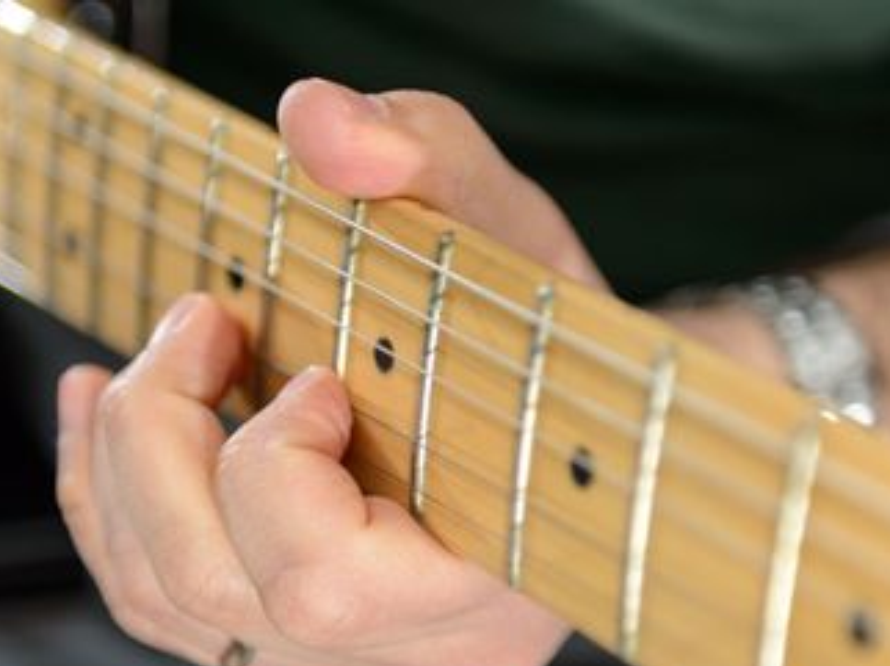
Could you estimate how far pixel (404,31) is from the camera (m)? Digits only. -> 0.534
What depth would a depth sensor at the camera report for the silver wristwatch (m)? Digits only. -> 0.613
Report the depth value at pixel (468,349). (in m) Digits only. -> 0.441
